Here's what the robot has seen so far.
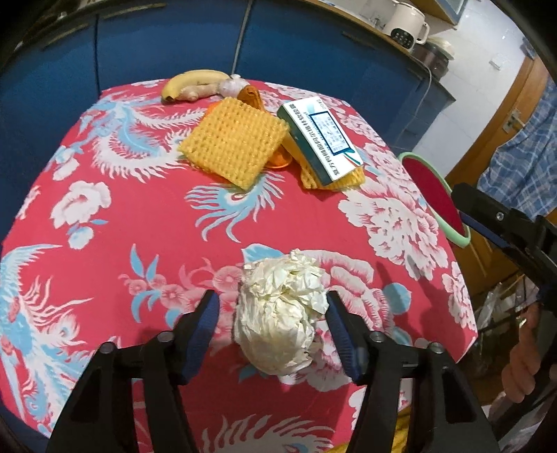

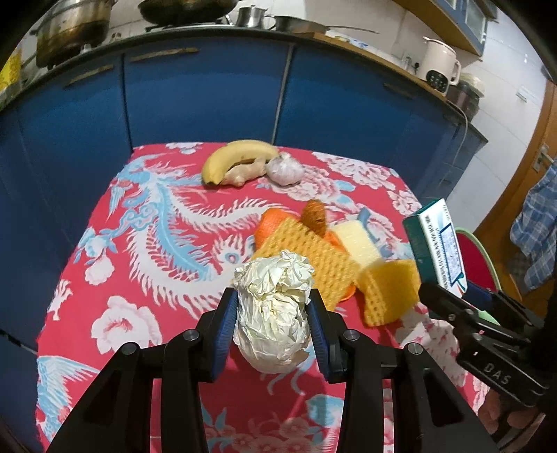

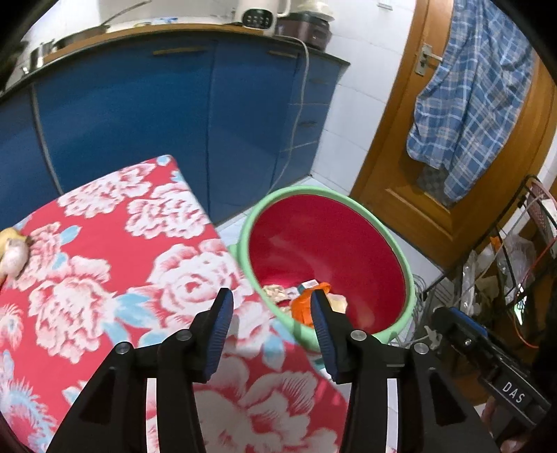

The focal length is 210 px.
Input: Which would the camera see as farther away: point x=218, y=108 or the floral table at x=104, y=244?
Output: point x=218, y=108
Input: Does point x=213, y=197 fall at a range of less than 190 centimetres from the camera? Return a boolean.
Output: true
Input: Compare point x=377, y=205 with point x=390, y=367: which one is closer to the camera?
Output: point x=390, y=367
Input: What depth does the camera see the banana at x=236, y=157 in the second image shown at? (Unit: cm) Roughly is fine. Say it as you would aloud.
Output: thirty-one centimetres
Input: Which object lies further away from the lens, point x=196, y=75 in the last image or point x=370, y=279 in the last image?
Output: point x=196, y=75 in the last image
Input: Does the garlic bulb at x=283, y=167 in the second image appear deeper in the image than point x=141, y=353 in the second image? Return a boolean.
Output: true
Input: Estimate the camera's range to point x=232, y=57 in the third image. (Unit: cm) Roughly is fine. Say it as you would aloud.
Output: forty-four centimetres
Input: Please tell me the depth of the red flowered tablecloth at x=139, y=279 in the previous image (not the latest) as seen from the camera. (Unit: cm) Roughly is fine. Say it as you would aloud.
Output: eighteen centimetres
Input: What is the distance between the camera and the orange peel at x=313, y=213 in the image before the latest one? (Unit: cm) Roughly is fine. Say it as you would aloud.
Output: eighteen centimetres
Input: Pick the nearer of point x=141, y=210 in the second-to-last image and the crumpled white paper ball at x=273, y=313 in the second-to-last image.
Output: the crumpled white paper ball at x=273, y=313 in the second-to-last image
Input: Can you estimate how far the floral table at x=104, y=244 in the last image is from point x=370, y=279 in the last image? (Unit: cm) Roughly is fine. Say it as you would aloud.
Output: forty centimetres
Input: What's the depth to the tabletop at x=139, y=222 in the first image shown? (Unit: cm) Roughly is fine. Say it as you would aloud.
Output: fifteen centimetres
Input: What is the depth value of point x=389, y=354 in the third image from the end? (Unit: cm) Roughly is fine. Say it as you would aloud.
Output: six centimetres
